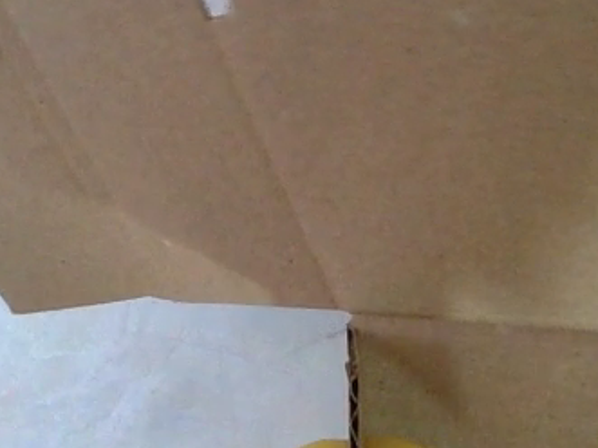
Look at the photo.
### Find the distance between pixel x=149, y=340 and the camera.
Options: 13.0 cm | 24.8 cm | 6.8 cm | 3.5 cm
24.8 cm

### depth from camera for pixel x=18, y=392
Options: 17.2 cm | 28.6 cm
28.6 cm

### Which is farther from the spot the photo was taken from, pixel x=67, y=360 or pixel x=280, y=358?
Options: pixel x=67, y=360 | pixel x=280, y=358
pixel x=67, y=360

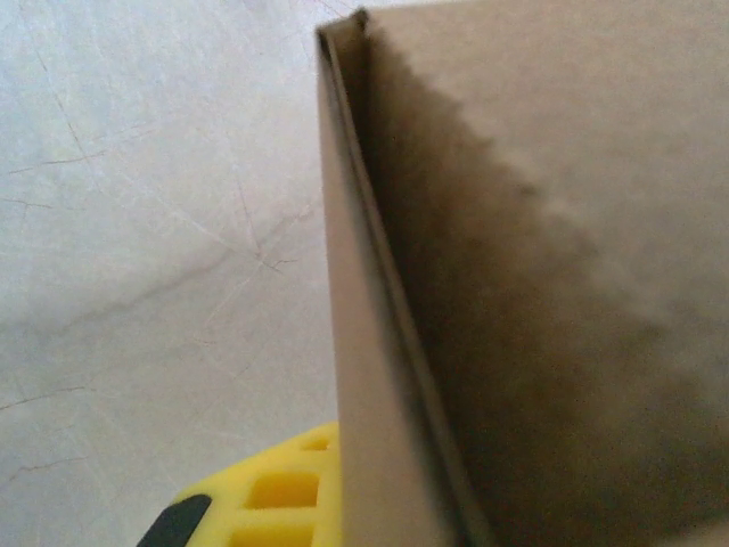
### Find the distance between pixel x=259, y=397 and the camera.
Options: 19.9 cm | 13.6 cm
13.6 cm

### depth from camera for pixel x=271, y=416
Options: 34.5 cm | 21.8 cm | 8.7 cm | 13.7 cm
13.7 cm

